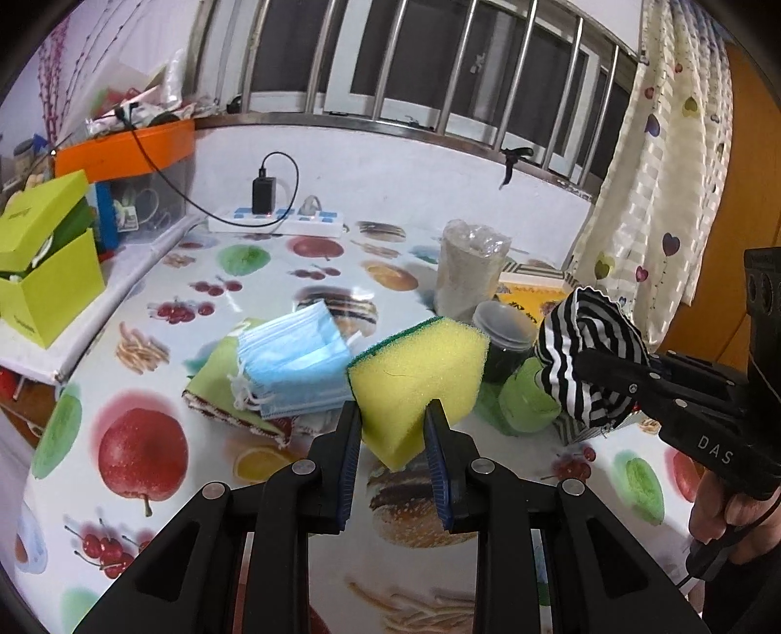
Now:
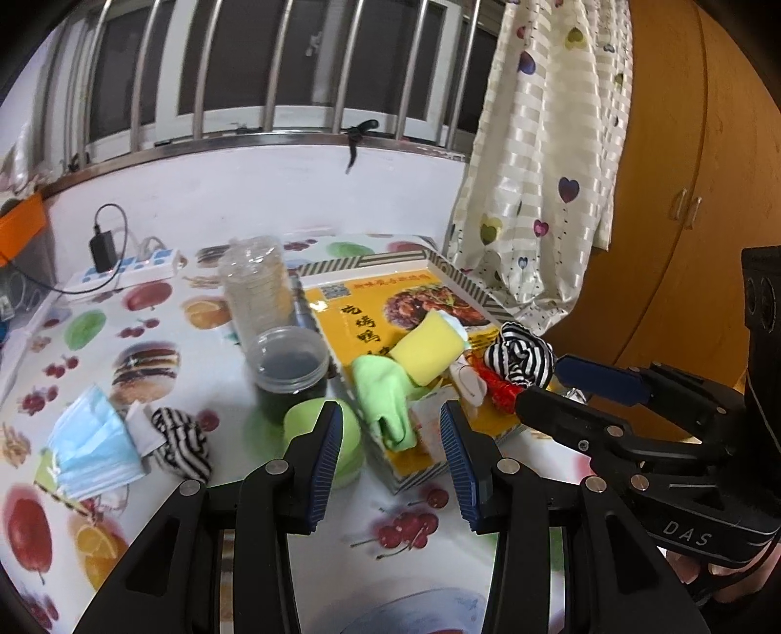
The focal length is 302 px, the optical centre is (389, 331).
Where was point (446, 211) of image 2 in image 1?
[569, 242]
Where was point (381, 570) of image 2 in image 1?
hidden
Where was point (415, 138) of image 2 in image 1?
[554, 171]
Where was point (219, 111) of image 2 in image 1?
[396, 102]
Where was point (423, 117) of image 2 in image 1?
[562, 153]
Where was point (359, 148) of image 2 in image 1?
[514, 170]
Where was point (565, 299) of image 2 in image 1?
[651, 341]
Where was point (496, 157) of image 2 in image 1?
[618, 203]
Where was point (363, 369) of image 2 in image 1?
hidden
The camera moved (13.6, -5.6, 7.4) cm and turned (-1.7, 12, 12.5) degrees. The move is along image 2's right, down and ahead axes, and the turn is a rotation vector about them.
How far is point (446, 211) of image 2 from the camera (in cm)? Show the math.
Same point in image 1: (569, 242)
Lens distortion: too large to triangulate
Estimated depth ≈ 72.1 cm
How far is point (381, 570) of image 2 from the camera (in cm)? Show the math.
Same point in image 1: hidden, so can't triangulate
Estimated depth ≈ 16.0 cm
